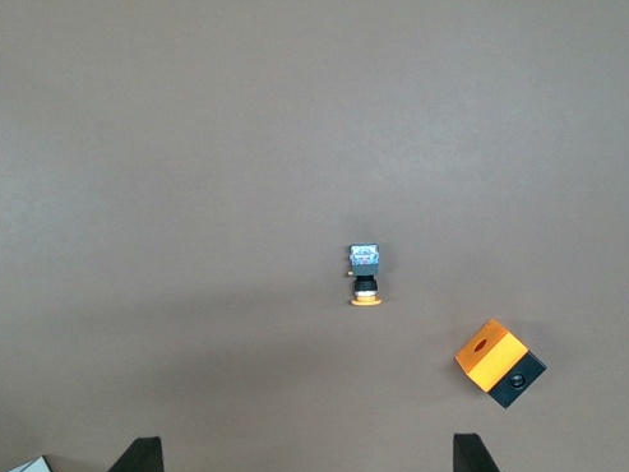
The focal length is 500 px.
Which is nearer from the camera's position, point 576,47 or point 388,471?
point 576,47

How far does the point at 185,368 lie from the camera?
2.187ft

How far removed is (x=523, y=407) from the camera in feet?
2.076

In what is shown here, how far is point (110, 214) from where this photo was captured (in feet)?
2.174

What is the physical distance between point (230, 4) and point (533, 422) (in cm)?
66.8

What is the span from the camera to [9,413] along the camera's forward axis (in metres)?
0.691

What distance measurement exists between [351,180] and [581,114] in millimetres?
298

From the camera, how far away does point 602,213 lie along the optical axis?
609 millimetres

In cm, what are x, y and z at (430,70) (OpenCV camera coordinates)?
(14.4, -20.4, 61.6)

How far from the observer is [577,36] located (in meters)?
0.598

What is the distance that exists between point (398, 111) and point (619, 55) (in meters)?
0.279

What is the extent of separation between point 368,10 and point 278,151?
20.3cm

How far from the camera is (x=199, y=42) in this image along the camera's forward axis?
0.637m

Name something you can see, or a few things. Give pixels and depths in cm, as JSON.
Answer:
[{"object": "orange-capped button", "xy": [365, 276], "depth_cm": 61.7}]

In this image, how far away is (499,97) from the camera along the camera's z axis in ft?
2.005

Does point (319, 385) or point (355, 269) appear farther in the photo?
point (319, 385)

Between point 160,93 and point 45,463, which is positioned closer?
point 160,93

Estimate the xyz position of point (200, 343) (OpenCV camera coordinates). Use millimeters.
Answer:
(-152, 145, 663)
